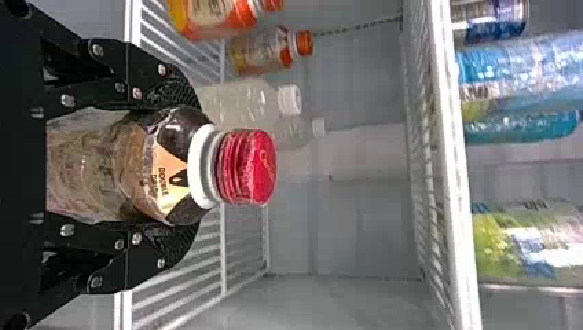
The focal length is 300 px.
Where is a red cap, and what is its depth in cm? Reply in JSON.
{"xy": [246, 167], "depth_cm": 14.2}
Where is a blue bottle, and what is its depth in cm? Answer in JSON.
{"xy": [536, 65], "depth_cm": 23.3}
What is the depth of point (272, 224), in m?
0.608
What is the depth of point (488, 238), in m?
0.238
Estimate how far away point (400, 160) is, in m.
0.535
